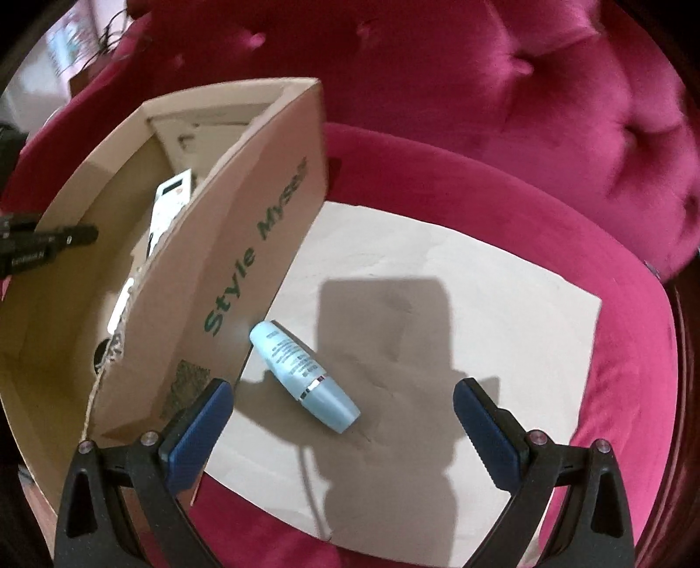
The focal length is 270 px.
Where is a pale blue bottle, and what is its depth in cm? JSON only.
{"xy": [304, 375], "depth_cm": 15.4}
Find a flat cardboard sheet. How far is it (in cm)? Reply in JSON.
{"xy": [481, 314], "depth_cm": 18.2}
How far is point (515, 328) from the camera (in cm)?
17.7
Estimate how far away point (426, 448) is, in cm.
15.3
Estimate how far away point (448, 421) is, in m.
0.160
